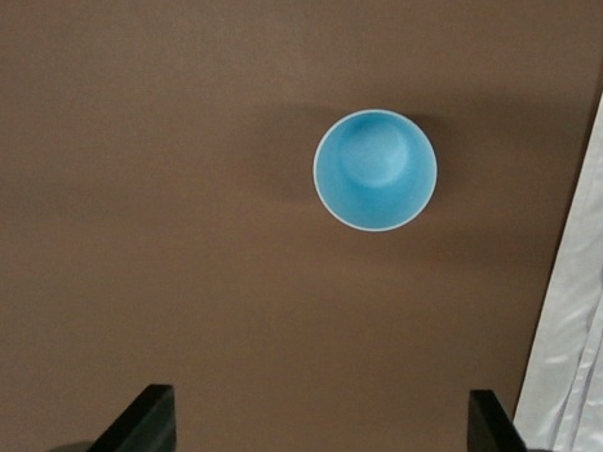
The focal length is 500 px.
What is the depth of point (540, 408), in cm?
44.3
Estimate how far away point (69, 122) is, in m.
0.393
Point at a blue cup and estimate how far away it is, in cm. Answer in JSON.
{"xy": [376, 169], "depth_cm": 39.1}
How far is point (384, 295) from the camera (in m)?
0.422
